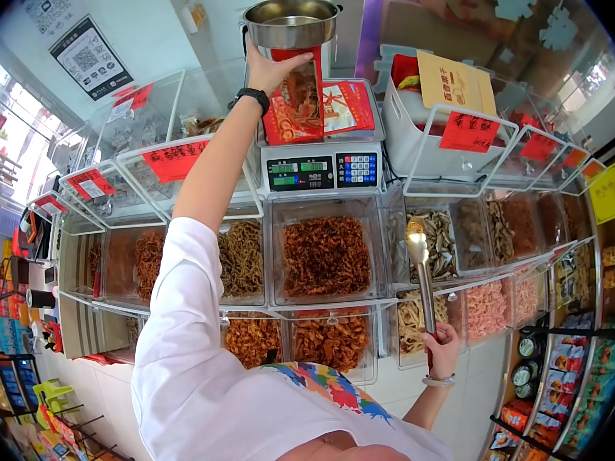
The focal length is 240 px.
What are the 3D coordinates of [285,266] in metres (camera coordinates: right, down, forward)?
(-0.063, 0.104, 0.678)

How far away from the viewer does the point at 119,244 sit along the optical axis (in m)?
0.727

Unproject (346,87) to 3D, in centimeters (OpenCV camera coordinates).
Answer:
(11.4, -40.7, 58.6)

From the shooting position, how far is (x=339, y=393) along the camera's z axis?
0.302m

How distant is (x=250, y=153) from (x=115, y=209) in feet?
1.849

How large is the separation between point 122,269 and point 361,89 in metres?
1.012

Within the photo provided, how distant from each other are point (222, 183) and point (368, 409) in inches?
15.40

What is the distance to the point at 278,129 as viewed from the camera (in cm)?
56.9

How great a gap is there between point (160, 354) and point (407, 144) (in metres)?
0.617

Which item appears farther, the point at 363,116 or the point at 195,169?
the point at 363,116

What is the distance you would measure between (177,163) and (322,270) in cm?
49.1

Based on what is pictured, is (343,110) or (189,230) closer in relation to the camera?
(189,230)

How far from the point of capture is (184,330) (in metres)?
0.199

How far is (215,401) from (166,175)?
0.445 m

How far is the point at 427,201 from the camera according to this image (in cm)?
77.8

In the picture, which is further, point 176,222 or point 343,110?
point 343,110

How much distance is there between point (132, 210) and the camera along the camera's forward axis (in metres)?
0.662

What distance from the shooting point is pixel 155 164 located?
397 millimetres

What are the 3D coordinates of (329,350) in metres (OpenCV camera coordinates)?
(0.079, 0.415, 0.742)

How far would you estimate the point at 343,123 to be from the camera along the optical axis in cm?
56.7

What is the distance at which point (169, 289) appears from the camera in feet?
0.725
